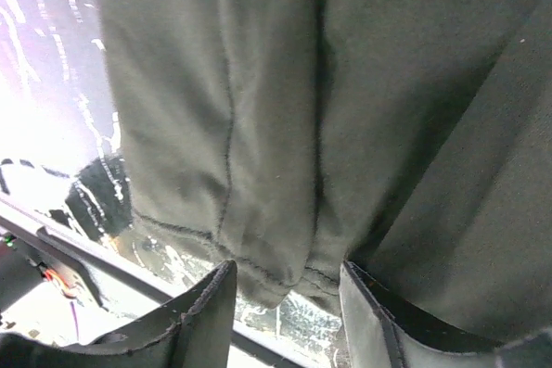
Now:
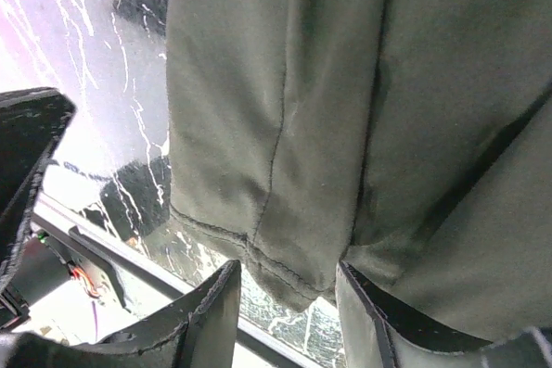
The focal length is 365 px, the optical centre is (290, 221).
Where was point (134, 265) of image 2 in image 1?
[104, 263]
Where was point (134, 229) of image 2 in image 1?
[99, 226]
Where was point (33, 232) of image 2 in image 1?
[0, 235]
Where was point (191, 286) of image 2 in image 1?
[165, 281]
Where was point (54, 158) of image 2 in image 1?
[7, 156]
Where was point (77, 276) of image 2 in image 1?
[50, 278]
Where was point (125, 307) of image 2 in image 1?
[102, 306]
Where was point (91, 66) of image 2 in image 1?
[27, 56]
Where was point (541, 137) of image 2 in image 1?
[488, 113]
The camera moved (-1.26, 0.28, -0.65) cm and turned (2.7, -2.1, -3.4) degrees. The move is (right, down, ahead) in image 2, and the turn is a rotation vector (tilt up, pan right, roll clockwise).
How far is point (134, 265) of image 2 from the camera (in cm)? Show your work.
In image 1: (104, 263)
Lens distortion: small
With the camera's turn undone = (104, 263) rotated by (-2.7, 2.1, 3.4) degrees = (117, 269)
Shift in x = 117 - 134 = -17 px
Pixels from centre = 117 - 290 = -173 px
Depth = (focal length * move right - pixels from centre * move ahead) / shift = (365 * (-1.26) - (-173) * (-0.65)) / (-17) = (-459.9 - 112.45) / (-17) = -572.35 / (-17) = 33.7 cm
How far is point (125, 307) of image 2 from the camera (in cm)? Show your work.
In image 1: (102, 306)
Lens distortion: small
With the camera's turn undone = (102, 306) rotated by (-2.7, 2.1, 3.4) degrees = (111, 312)
Shift in x = 111 - 125 = -14 px
Pixels from centre = 111 - 290 = -179 px
Depth = (focal length * move right - pixels from centre * move ahead) / shift = (365 * (-1.26) - (-179) * (-0.65)) / (-14) = (-459.9 - 116.35) / (-14) = -576.25 / (-14) = 41.2 cm
